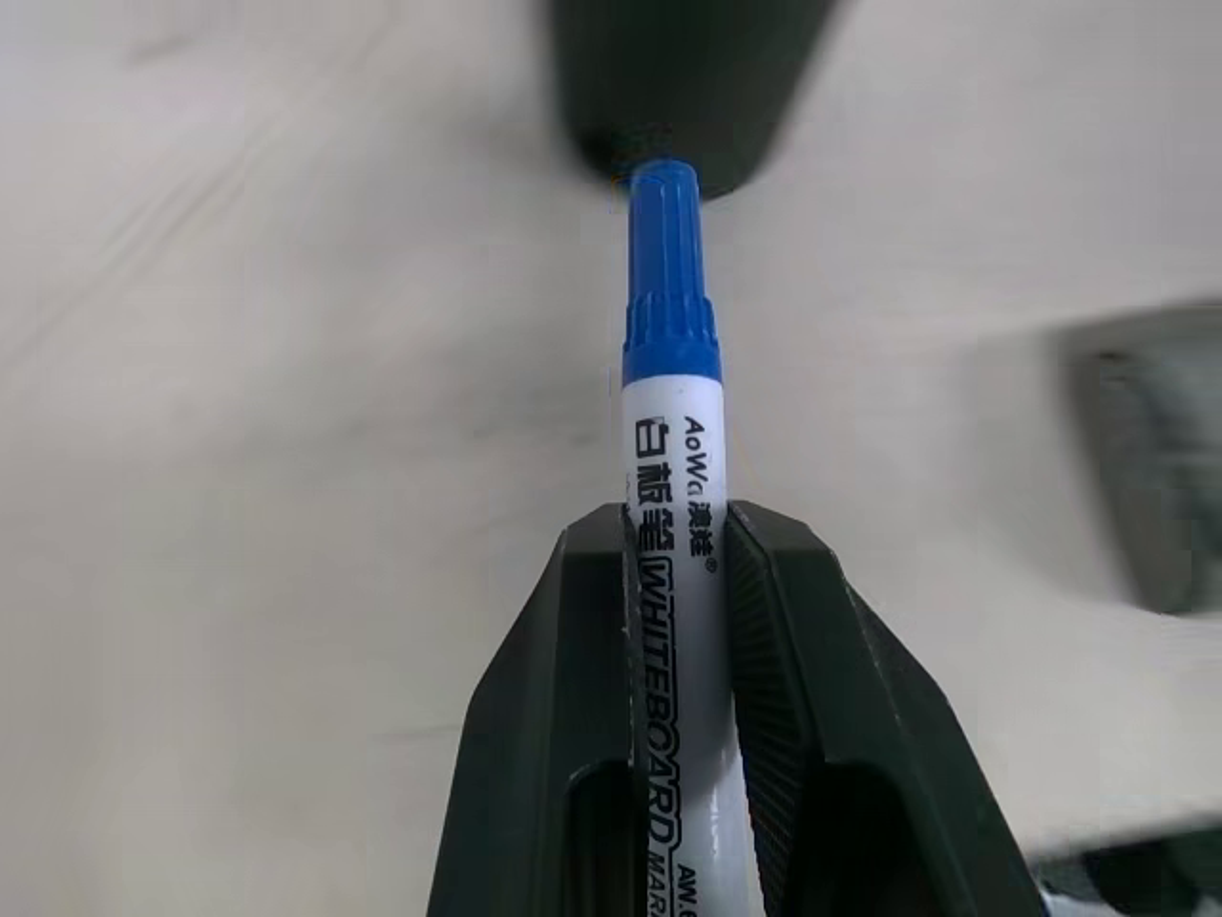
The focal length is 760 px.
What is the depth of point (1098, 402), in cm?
17.2
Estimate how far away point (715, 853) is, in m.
0.082
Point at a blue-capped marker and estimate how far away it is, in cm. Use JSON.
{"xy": [669, 304], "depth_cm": 10.3}
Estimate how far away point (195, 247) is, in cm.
18.9
